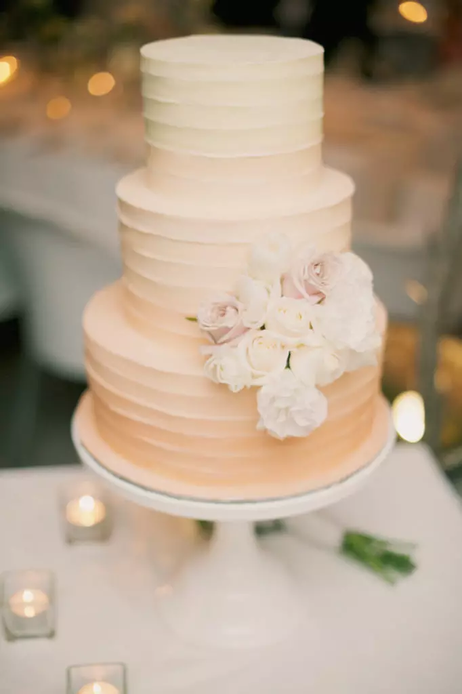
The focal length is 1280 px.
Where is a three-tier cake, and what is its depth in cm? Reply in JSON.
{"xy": [236, 289], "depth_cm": 103.2}
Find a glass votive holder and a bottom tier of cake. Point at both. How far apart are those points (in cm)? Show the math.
Glass votive holder: pixel (86, 512), depth: about 129.0 cm
Bottom tier of cake: pixel (209, 418), depth: about 104.5 cm
Offset across the image: about 16.7 cm
Depth offset = 129.0 - 104.5 = 24.5 cm
Distance = sqrt(offset across the image^2 + depth offset^2) = sqrt(16.7^2 + 24.5^2) = 29.7 cm
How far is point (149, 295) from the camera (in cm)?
108.8
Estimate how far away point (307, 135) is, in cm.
106.4
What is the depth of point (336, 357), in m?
1.009
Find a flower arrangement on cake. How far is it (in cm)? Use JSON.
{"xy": [290, 331], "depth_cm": 99.4}
